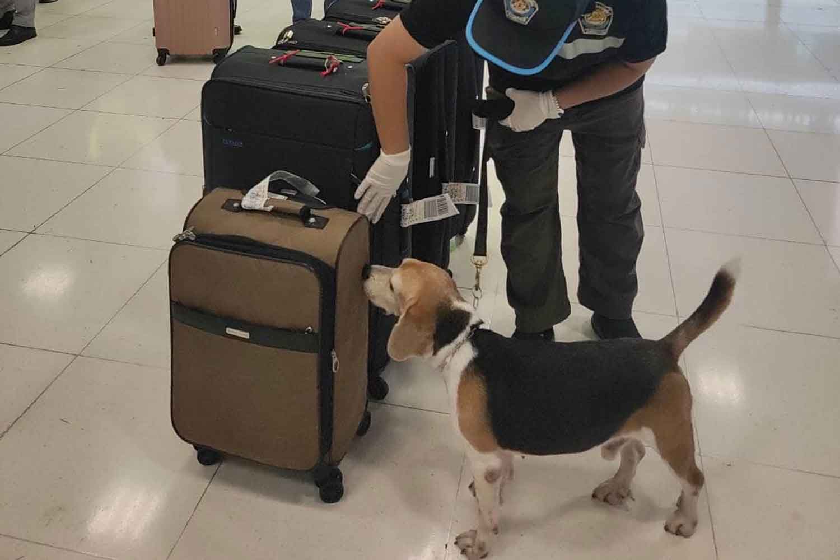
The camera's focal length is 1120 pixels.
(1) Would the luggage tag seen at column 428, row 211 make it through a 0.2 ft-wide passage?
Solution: yes
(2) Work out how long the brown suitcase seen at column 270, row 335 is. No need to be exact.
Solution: 2 ft
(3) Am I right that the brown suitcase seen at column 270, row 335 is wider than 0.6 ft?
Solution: yes
